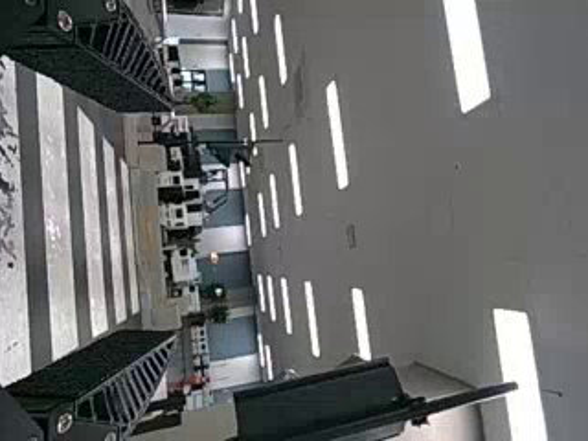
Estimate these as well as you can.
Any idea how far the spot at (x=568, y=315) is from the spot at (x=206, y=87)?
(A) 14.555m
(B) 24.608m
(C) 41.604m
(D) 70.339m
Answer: (A) 14.555m
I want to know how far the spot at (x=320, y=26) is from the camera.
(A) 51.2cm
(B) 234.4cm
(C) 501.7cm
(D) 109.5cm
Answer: (C) 501.7cm
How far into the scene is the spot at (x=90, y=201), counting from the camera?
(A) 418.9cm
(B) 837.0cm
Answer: (A) 418.9cm
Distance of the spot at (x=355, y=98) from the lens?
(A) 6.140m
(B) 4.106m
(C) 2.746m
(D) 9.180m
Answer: (B) 4.106m
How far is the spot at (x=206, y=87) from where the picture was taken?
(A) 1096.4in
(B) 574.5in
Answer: (B) 574.5in
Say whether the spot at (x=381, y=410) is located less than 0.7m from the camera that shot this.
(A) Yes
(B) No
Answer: (B) No
